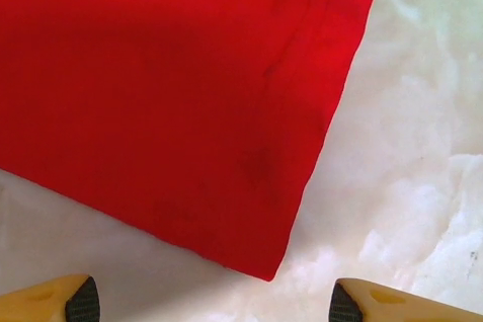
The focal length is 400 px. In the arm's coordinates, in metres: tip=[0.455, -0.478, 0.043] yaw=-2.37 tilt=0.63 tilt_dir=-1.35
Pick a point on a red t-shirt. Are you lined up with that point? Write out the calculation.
Red t-shirt: at (128, 77)
Going straight down, the gripper lands at: (189, 277)
Offset right in the picture ≈ -0.018 m
Offset up in the picture ≈ 0.055 m
Picture right, in the arm's axes = (cos(yaw), sin(yaw)) = (cos(-2.37), sin(-2.37)) = (-0.717, -0.697)
Picture up, in the arm's axes = (-sin(yaw), cos(yaw)) = (0.697, -0.717)
Move = offset right · picture right + offset up · picture up = -0.018 · (-0.717, -0.697) + 0.055 · (0.697, -0.717) = (0.051, -0.027) m
New position = tip + move = (0.455, -0.478) + (0.051, -0.027) = (0.506, -0.505) m
Length of the move = √(0.051² + (-0.027)²) = 0.058 m
Lined up (within 0.02 m)? 0.058 ≥ 0.02, so no
